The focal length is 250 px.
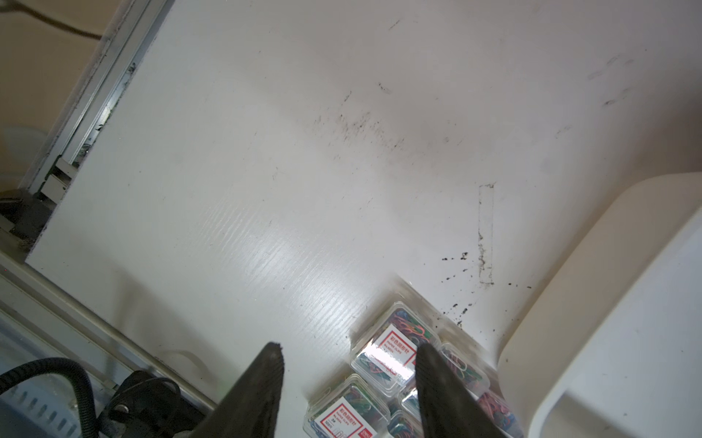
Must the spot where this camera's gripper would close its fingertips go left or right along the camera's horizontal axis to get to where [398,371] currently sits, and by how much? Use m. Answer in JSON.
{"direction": "right", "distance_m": 0.041}

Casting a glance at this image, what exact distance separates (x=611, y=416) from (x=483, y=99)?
0.31 m

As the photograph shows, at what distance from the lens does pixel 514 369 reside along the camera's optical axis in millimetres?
191

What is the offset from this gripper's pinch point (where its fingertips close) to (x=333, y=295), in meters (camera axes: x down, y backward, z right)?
(0.017, -0.131, -0.015)

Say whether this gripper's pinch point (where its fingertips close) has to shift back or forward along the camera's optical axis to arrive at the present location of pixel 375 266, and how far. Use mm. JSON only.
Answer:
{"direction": "forward", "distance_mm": 127}

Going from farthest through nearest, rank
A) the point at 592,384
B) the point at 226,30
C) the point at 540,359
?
the point at 592,384
the point at 226,30
the point at 540,359

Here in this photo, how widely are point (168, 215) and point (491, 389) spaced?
1.078ft

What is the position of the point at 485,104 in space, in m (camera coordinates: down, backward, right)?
(-0.087, -0.200, 0.110)

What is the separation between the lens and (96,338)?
0.24 m

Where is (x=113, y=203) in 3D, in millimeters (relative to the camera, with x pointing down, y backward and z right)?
(-12, -218, -211)

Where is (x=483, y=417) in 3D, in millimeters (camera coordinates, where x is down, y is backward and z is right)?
(47, -61, 33)

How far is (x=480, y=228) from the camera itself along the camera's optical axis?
21.5 centimetres

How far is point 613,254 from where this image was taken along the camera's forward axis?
161mm

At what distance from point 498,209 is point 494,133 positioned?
0.197 feet

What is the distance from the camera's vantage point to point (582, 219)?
21.1 cm

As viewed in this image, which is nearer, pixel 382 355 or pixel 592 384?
pixel 382 355

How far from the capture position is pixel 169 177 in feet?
0.70

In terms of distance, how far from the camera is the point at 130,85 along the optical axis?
20.3cm

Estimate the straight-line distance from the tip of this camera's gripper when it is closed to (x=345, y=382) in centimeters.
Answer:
15.6

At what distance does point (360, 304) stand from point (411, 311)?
0.05 m

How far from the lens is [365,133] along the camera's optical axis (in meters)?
0.20

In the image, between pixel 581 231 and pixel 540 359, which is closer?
pixel 540 359

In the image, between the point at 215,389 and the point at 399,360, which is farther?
the point at 215,389

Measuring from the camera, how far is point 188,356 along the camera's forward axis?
0.783 feet

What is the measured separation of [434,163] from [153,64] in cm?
24.5

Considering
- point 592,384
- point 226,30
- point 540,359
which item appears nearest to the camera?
point 540,359

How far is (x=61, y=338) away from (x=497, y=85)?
0.45 metres
